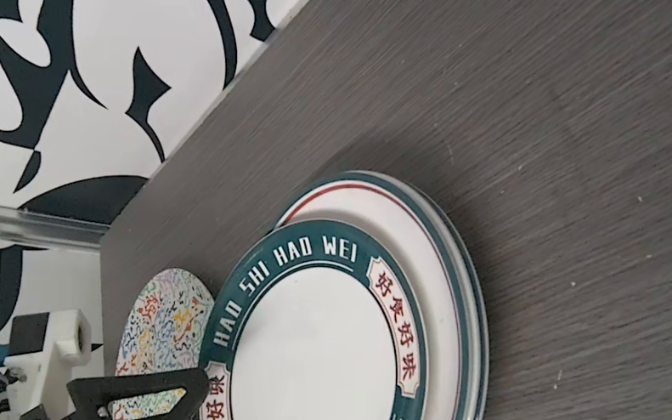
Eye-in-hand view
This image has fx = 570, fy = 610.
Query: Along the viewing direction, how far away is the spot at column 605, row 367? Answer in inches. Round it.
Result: 10 inches
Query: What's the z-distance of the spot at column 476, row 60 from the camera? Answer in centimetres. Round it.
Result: 34 centimetres
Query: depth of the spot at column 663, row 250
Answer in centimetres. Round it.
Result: 25 centimetres
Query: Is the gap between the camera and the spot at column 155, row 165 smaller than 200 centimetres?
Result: yes
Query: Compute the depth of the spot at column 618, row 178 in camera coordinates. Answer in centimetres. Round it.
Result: 27 centimetres
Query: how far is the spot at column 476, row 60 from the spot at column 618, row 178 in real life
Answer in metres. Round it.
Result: 0.11 metres
